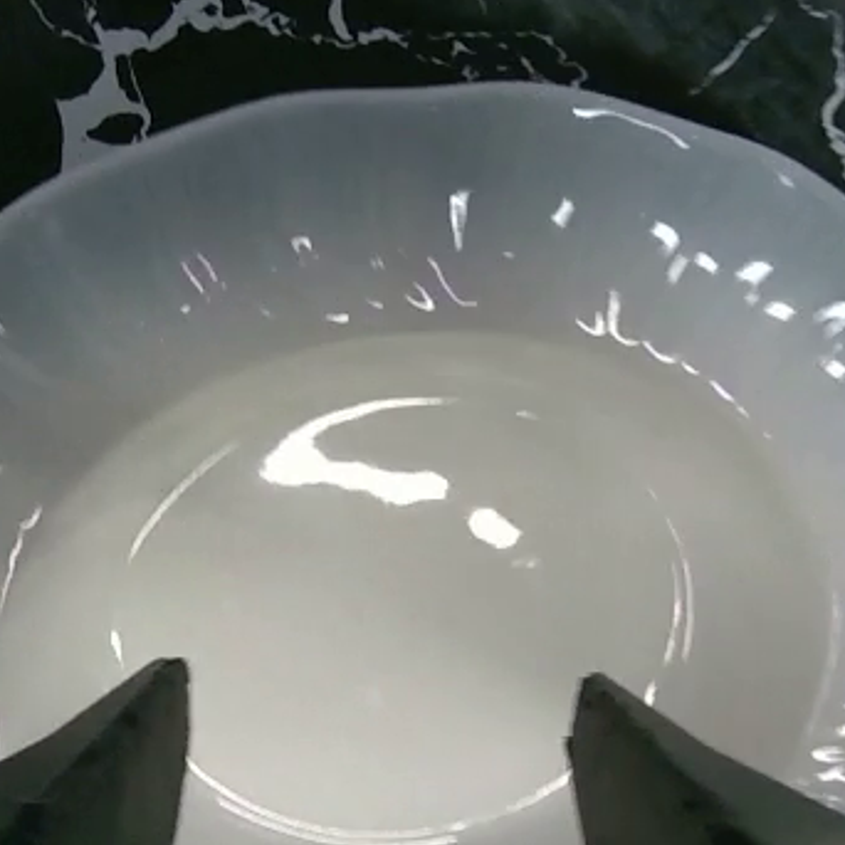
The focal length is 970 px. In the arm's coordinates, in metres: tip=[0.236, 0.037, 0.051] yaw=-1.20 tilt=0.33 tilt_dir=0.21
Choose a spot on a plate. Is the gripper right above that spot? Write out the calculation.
Plate: at (403, 507)
Where the gripper would land: (367, 569)
Gap right in the image ≈ 0.007 m
Gap up in the image ≈ 0.012 m
Image right, in the arm's axes = (cos(yaw), sin(yaw)) = (cos(-1.20), sin(-1.20)) = (0.362, -0.932)
Image up, in the arm's axes = (-sin(yaw), cos(yaw)) = (0.932, 0.362)
Move = gap right × image right + gap up × image up = 0.007 × (0.362, -0.932) + 0.012 × (0.932, 0.362) = (0.014, -0.002) m
New position = tip + move = (0.236, 0.037) + (0.014, -0.002) = (0.250, 0.035) m
Distance to move = √(0.014² + (-0.002)²) = 0.014 m
Lined up (within 0.02 m)? 0.014 < 0.02, so yes
